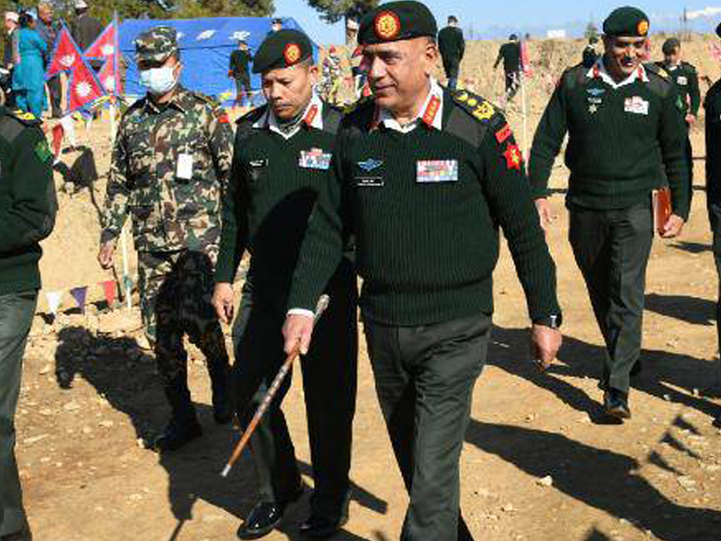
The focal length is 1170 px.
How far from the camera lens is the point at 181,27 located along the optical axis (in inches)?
1436

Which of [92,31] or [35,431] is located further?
[92,31]

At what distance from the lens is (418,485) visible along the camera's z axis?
4324 mm

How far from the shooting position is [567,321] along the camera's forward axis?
1036cm

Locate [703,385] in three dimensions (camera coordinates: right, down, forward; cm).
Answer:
(242, 81, 815)

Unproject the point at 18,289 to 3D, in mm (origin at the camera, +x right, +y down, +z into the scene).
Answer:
(-1633, 95, 5726)

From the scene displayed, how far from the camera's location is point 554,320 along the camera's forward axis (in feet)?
14.8

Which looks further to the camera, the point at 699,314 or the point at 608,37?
the point at 699,314

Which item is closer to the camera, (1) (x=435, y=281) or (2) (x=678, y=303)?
(1) (x=435, y=281)

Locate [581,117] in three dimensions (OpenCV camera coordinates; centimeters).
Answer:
(145, -100, 770)

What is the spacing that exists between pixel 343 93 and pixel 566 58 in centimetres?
2221

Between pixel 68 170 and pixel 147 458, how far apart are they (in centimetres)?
683

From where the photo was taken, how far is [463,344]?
4.49 meters

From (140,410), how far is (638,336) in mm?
3570

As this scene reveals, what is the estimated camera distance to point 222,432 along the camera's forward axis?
311 inches

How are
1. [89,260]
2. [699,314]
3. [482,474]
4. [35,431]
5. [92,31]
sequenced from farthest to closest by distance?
[92,31] → [89,260] → [699,314] → [35,431] → [482,474]

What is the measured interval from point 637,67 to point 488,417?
2496mm

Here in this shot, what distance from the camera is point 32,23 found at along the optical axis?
714 inches

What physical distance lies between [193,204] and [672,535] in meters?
3.54

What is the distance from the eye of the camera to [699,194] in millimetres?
18874

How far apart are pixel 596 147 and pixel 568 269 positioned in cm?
528

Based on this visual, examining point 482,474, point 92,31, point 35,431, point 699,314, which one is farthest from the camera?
point 92,31

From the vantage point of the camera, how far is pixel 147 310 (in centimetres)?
750
